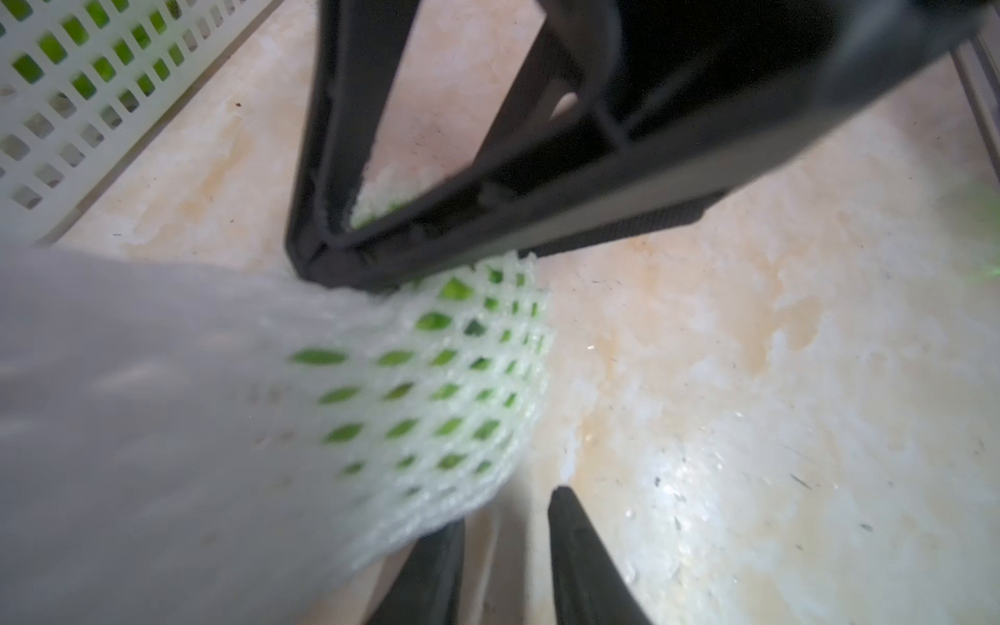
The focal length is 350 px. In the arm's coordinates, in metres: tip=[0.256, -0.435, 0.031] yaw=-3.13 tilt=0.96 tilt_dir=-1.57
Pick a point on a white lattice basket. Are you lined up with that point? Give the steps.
White lattice basket: at (102, 61)
Going straight down, the gripper lands at: (505, 507)
Offset right in the image: about -0.157 m
Offset up in the image: about 0.143 m
Image right, in the arm's axes = (cos(yaw), sin(yaw)) = (cos(-3.13), sin(-3.13)) = (-1.000, -0.012)
Image up, in the arm's axes = (-sin(yaw), cos(yaw)) = (0.012, -1.000)
Move = offset right * image right + offset up * image up = -0.157 * (-1.000, -0.012) + 0.143 * (0.012, -1.000) = (0.159, -0.141) m
Target = tip + move = (0.256, -0.435) + (0.159, -0.141) = (0.415, -0.576) m
Distance to move = sqrt(0.159^2 + (-0.141)^2) = 0.213 m
Lined up (within 0.02 m)? 0.213 >= 0.02, so no
